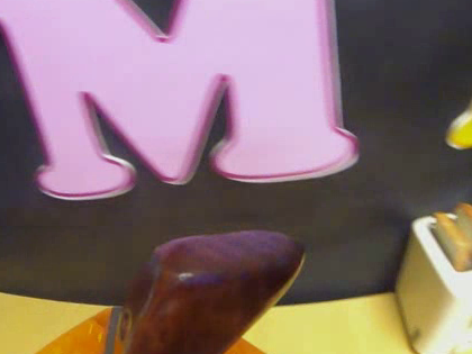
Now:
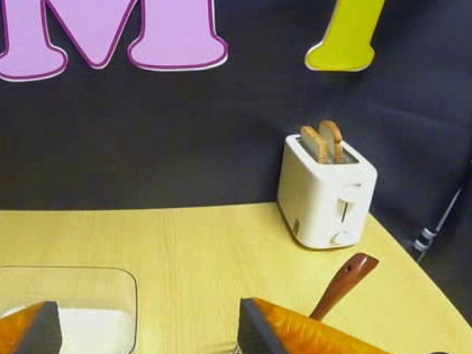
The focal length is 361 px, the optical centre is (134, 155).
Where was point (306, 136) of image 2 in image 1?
[440, 229]
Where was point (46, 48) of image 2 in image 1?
[101, 161]
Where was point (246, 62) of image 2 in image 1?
[372, 147]
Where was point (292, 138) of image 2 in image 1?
[422, 226]
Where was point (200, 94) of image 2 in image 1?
[313, 193]
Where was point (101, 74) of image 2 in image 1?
[181, 189]
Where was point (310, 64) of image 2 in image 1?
[454, 142]
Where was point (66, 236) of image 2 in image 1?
hidden
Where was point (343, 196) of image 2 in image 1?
out of view
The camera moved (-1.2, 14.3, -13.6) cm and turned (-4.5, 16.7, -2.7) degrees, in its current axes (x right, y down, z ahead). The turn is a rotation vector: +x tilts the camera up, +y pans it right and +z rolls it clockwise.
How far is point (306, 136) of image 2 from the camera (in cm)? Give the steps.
In image 1: (440, 229)
Lens distortion: too large to triangulate
Depth by eye ~ 61.6 cm
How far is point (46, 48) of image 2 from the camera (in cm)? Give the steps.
In image 1: (101, 161)
Lens distortion: too large to triangulate
Depth by eye ~ 48.7 cm
